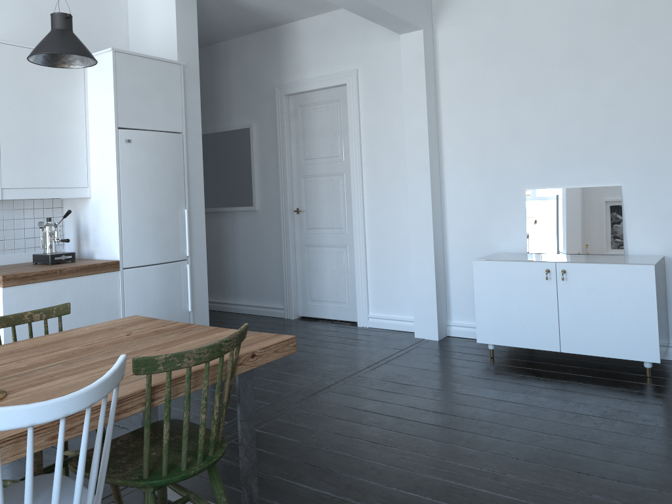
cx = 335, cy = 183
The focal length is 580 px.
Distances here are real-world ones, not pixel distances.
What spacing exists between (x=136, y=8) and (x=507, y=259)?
14.3 feet

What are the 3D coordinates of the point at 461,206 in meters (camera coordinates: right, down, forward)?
(1.07, 0.20, 4.97)

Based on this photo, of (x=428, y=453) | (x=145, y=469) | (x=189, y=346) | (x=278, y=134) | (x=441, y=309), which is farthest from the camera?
(x=278, y=134)

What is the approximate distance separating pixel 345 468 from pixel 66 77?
10.5ft

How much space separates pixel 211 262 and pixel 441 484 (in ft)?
15.5

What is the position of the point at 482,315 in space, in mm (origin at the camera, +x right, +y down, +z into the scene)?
(1085, 983, 4276)

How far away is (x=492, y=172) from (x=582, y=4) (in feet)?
4.76

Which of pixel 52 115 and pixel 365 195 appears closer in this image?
pixel 52 115

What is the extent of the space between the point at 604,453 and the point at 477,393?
0.96 meters

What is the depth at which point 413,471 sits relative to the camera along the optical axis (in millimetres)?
2599

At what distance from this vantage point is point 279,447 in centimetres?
292

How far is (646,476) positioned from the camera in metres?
2.46

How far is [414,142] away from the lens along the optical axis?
500 centimetres

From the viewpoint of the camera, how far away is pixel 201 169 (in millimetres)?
4773

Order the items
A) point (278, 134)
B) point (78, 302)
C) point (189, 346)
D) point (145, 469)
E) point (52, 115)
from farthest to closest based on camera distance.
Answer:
point (278, 134) > point (52, 115) > point (78, 302) > point (189, 346) > point (145, 469)

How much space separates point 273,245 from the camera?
6.20 metres

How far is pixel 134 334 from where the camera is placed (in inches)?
95.4

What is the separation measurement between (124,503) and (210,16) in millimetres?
4489

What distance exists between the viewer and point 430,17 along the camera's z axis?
5.08m

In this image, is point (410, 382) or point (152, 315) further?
point (152, 315)

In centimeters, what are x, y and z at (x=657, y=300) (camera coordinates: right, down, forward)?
(360, 132, 646)

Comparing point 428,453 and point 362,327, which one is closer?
point 428,453

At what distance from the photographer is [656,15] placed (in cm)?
411
